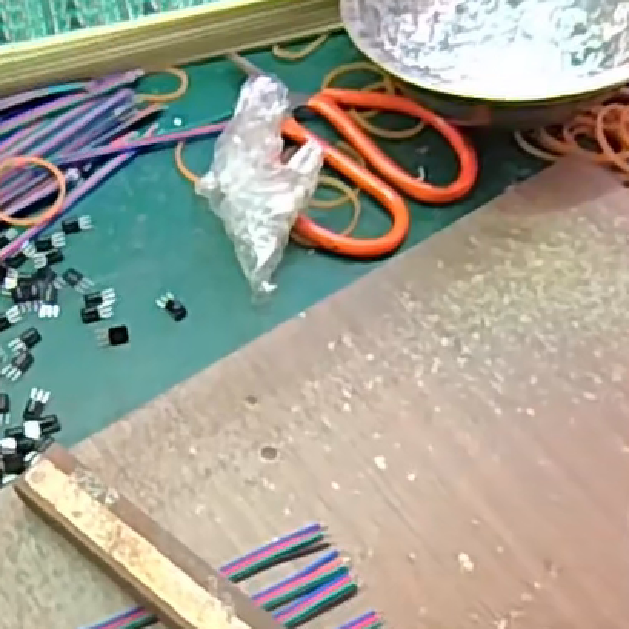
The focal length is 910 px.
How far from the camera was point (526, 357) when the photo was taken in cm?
33.1

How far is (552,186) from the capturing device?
375mm

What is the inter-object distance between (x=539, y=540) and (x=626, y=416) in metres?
0.056

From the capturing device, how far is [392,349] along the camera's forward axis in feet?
1.080

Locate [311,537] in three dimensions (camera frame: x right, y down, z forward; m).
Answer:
(-0.001, 0.071, 0.289)

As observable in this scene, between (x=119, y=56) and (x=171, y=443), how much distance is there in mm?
187

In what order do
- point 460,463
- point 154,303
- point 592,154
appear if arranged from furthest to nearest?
point 592,154, point 154,303, point 460,463

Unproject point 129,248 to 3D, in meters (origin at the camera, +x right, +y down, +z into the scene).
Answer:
(-0.074, -0.026, 0.357)

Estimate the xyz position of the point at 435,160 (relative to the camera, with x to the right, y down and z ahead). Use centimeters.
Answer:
(4.8, -6.2, 38.8)

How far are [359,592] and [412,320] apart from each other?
0.334 feet

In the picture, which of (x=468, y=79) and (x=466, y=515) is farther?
(x=468, y=79)

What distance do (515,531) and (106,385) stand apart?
0.148m

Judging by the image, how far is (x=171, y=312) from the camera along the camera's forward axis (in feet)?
1.121

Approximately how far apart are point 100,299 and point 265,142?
0.088 metres

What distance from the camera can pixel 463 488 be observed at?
0.303 meters

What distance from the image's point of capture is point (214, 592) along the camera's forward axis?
10.27 inches

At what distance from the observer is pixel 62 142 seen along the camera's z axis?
0.381 meters

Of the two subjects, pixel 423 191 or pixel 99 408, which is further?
pixel 423 191

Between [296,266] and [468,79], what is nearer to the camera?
[296,266]

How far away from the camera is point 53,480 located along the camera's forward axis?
0.276 metres

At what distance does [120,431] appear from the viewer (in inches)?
12.03

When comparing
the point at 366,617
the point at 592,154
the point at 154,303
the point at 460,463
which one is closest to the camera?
the point at 366,617

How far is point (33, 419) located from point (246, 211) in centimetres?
11.1
